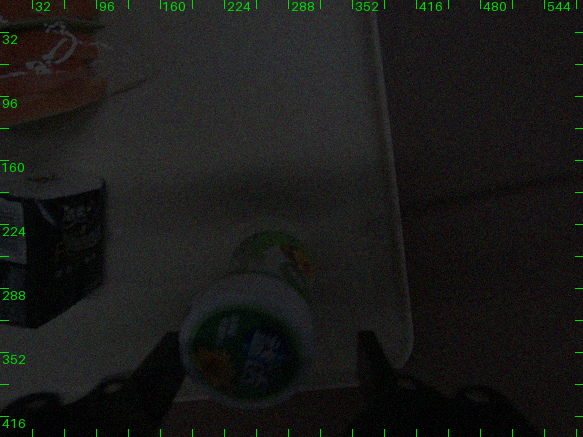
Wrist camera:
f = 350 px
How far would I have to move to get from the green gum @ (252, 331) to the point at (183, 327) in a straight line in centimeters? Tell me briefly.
Around 2.7 cm, point to point.
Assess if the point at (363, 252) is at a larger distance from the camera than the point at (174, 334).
yes
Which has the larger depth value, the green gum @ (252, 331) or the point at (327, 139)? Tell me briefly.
That would be the point at (327, 139).
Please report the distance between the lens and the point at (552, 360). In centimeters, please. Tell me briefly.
I'd say 21.9 cm.
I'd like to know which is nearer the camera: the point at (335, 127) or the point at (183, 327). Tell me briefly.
The point at (183, 327).
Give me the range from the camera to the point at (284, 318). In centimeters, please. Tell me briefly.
Close to 12.9 cm.
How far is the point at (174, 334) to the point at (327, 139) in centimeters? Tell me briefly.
Close to 12.3 cm.
